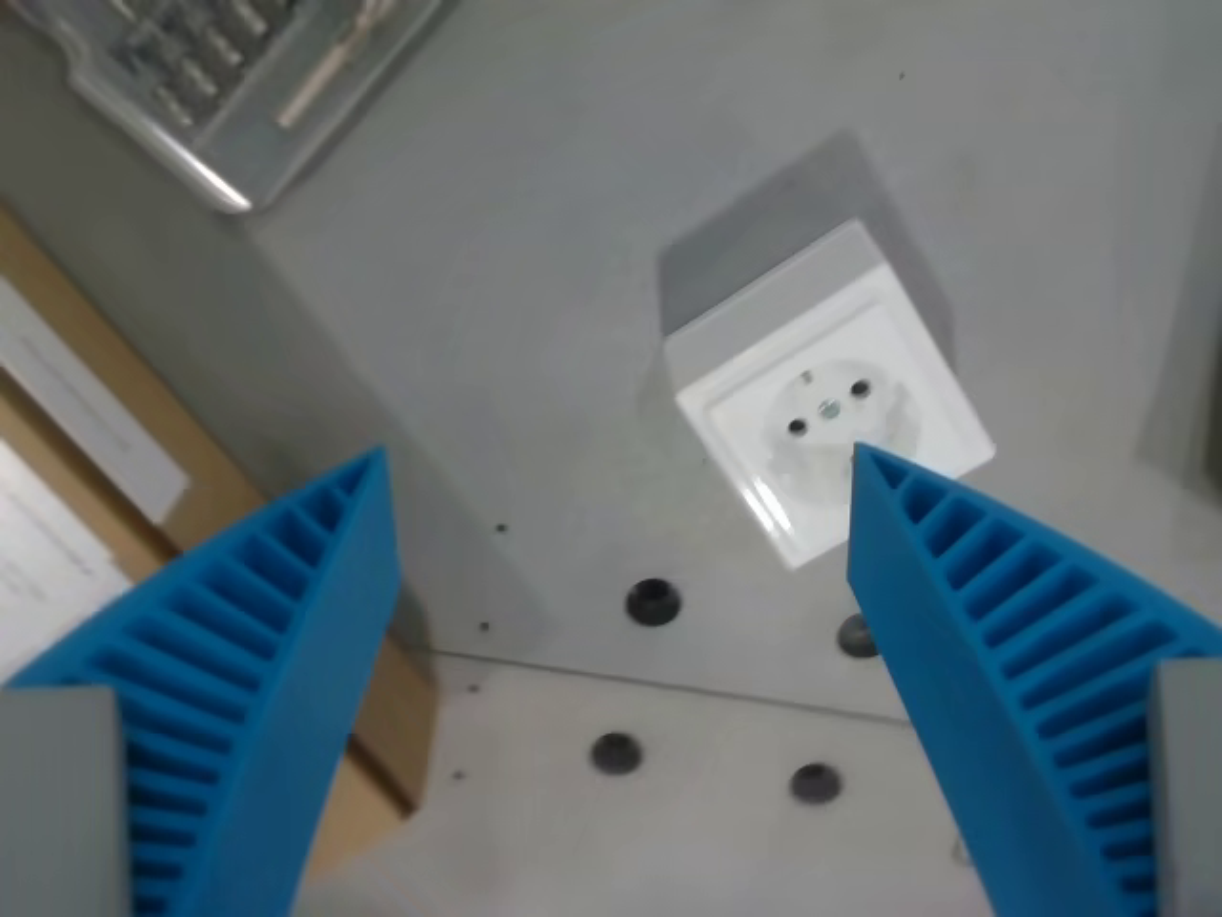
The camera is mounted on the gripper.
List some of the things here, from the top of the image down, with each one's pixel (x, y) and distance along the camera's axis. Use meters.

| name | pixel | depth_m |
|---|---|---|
| white power socket | [827, 352] | 0.287 |
| cardboard box | [96, 423] | 0.299 |
| cardboard box | [48, 486] | 0.290 |

